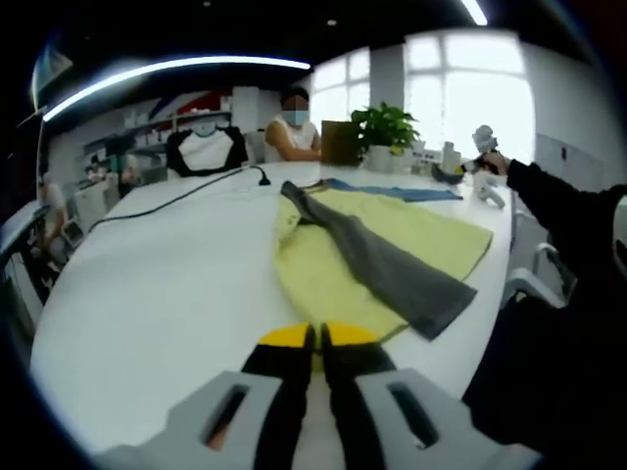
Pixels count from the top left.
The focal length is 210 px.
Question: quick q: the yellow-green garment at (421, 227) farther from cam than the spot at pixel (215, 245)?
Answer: yep

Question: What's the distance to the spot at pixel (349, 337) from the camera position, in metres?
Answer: 0.090 metres

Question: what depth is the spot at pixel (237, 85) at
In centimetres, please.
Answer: 389.4 centimetres

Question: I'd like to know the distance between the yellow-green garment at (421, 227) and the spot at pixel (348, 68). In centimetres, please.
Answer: 381.8 centimetres

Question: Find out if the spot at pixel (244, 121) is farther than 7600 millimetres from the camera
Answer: nope

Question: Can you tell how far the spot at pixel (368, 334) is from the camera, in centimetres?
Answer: 9.2 centimetres

